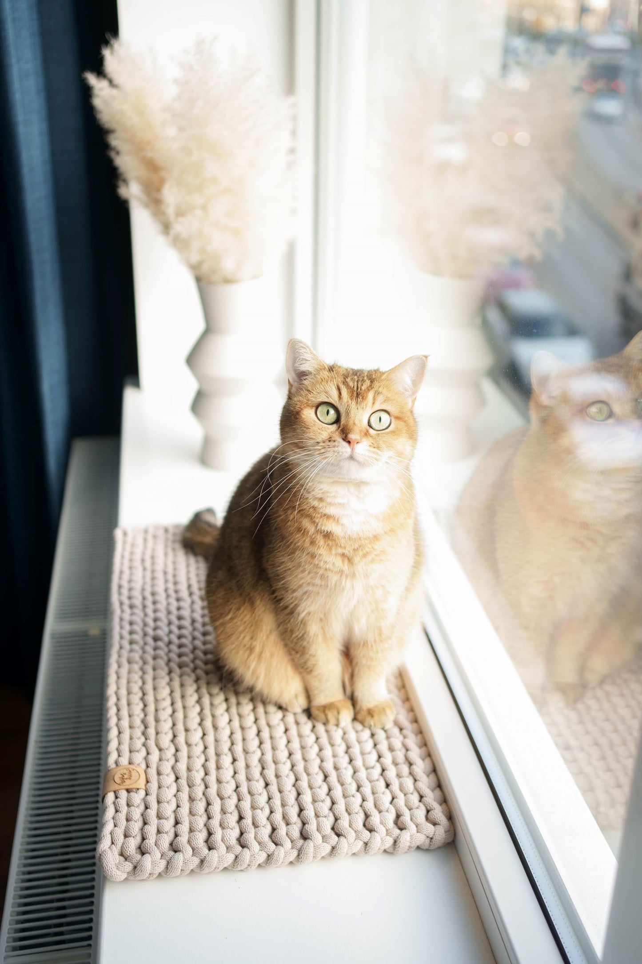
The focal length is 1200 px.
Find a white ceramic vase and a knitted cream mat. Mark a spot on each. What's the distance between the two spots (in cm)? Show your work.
White ceramic vase: pixel (235, 375), depth ~ 157.7 cm
Knitted cream mat: pixel (236, 746), depth ~ 118.6 cm
Offset in the image plane ~ 40.1 cm
Depth offset = 157.7 - 118.6 = 39.1 cm
Total distance = sqrt(offset in the image plane**2 + depth offset**2) = sqrt(40.1**2 + 39.1**2) = 56.0 cm
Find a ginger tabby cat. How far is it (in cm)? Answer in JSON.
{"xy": [322, 544], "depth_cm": 111.6}
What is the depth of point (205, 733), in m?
1.204
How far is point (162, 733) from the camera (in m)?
1.200
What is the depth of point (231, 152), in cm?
140.0
